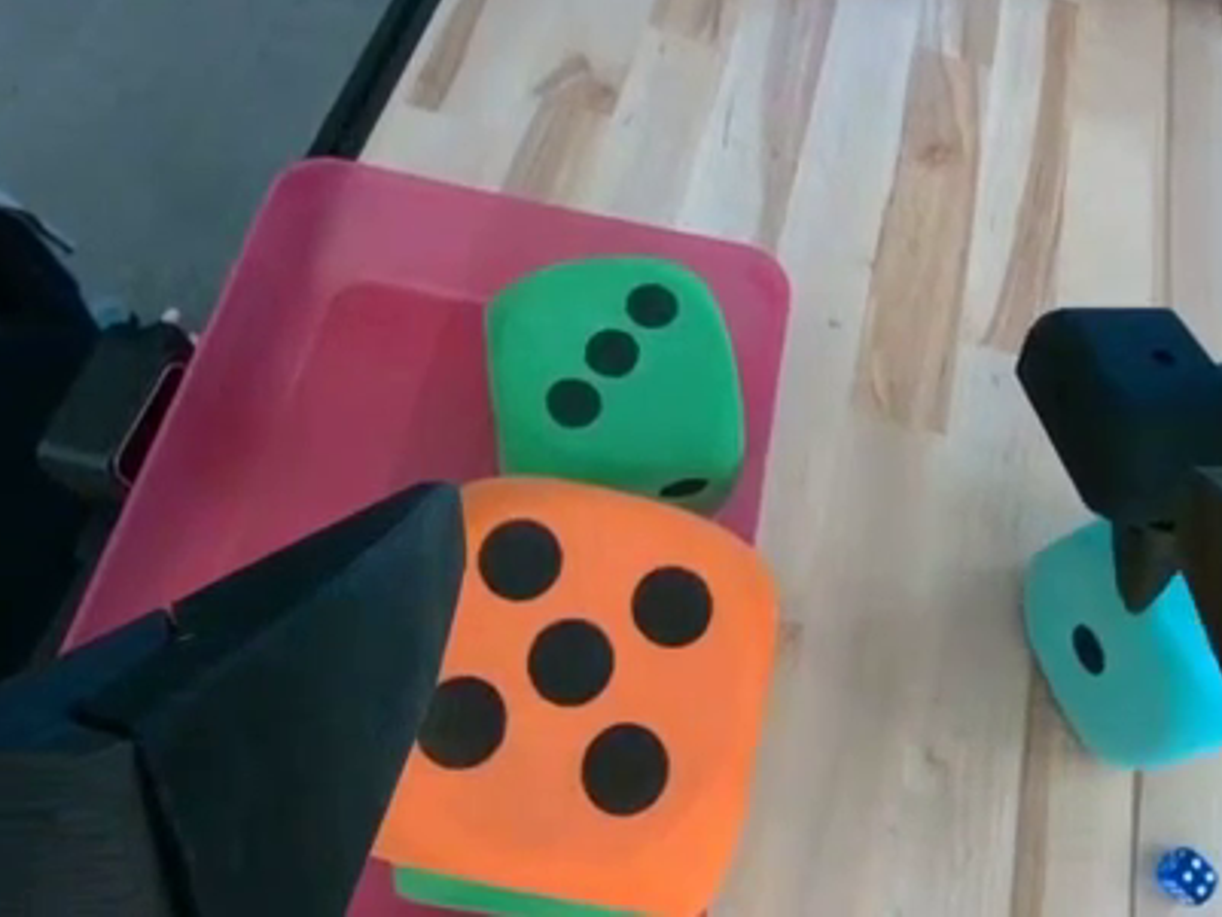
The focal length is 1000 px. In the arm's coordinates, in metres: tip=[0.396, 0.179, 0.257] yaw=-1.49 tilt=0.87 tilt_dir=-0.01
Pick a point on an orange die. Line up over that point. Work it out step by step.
Orange die: pixel (592, 690)
Going straight down, the gripper lands at: (745, 707)
Gap right in the image ~ -0.031 m
Gap up in the image ~ 0.002 m
Image right, in the arm's axes = (cos(yaw), sin(yaw)) = (cos(-1.49), sin(-1.49)) = (0.081, -0.997)
Image up, in the arm's axes = (-sin(yaw), cos(yaw)) = (0.997, 0.081)
Move = gap right * image right + gap up * image up = -0.031 * (0.081, -0.997) + 0.002 * (0.997, 0.081) = (-0.001, 0.031) m
Goal = tip + move = (0.396, 0.179) + (-0.001, 0.031) = (0.395, 0.210) m
Length of the move = sqrt((-0.001)**2 + 0.031**2) = 0.031 m
Lined up before the move (within 0.02 m)? 0.031 >= 0.02, so no
